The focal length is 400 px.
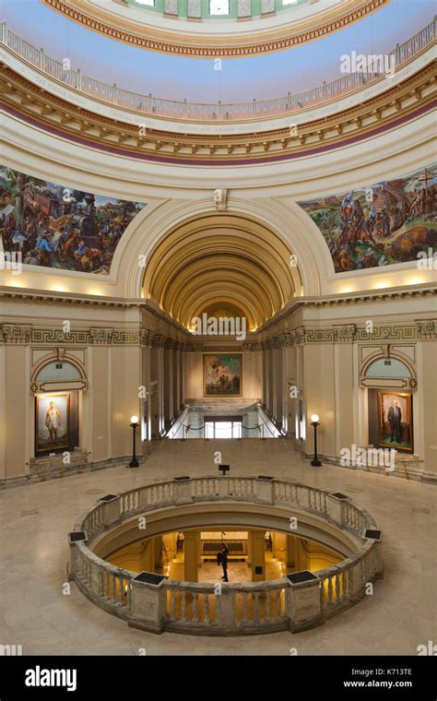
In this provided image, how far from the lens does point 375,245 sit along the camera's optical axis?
14156 mm

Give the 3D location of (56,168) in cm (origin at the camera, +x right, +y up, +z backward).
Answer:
(-546, 615, -1362)

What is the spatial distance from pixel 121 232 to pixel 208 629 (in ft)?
44.3

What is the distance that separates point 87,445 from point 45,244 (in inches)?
282

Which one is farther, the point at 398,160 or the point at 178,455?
the point at 178,455

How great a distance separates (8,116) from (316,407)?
14.2 metres

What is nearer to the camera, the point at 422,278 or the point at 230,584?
the point at 230,584

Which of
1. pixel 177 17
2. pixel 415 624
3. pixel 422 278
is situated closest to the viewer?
pixel 415 624

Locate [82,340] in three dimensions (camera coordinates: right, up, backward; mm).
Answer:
(-4950, 352, -14688)

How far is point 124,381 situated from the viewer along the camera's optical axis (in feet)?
51.6

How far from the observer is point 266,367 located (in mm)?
28141

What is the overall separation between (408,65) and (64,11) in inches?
448

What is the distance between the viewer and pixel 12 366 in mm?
12750

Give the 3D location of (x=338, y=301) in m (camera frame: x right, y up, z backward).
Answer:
(4.50, 1.84, -15.09)

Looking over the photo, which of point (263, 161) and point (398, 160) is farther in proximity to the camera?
point (263, 161)

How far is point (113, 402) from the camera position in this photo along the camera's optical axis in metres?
15.5

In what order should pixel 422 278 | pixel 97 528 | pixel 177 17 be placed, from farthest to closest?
pixel 177 17 → pixel 422 278 → pixel 97 528

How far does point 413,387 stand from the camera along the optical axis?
43.5 feet

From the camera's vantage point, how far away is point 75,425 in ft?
48.1

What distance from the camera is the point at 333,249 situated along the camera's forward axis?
1546cm

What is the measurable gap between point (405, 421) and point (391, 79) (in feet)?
35.8

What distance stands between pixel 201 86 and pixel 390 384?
1377 centimetres

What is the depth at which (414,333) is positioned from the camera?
13234 mm
